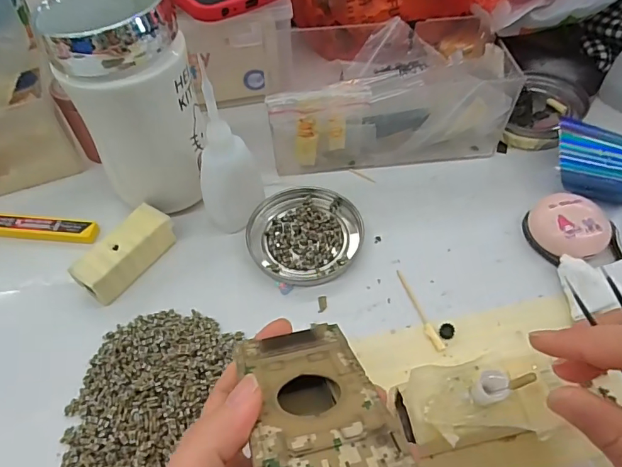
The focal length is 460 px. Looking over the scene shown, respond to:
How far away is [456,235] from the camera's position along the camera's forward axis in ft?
1.075

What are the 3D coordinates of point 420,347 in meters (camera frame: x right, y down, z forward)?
(0.065, 0.067, 0.277)

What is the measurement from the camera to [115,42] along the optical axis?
0.251 meters

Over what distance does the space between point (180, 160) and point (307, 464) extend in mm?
220

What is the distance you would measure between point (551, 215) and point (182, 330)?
0.248m

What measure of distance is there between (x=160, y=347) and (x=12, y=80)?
226 millimetres

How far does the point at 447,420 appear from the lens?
218 mm

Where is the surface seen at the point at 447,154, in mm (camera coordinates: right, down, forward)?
(111, -64, 377)

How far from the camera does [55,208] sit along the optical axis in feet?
1.397

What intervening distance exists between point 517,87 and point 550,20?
12.0cm

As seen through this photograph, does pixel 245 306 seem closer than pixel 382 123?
Yes

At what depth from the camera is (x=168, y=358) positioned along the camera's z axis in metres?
0.272

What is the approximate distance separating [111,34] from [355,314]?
0.212 metres

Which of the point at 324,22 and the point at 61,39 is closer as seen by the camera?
the point at 61,39

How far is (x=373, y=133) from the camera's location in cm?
34.1

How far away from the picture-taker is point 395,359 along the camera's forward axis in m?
0.274

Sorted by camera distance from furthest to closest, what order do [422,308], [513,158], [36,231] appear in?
[513,158]
[36,231]
[422,308]

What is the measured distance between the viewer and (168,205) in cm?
33.3

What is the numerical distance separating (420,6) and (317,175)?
0.551ft

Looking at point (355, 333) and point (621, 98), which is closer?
point (355, 333)

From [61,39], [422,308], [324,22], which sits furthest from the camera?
[324,22]

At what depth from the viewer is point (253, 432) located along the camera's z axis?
163mm

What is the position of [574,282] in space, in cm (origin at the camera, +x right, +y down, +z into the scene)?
(16.0, 3.0, 28.3)
